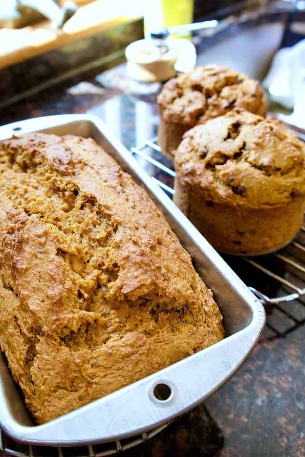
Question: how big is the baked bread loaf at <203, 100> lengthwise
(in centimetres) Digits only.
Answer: 9.7

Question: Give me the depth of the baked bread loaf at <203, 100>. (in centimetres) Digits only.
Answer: 52.1

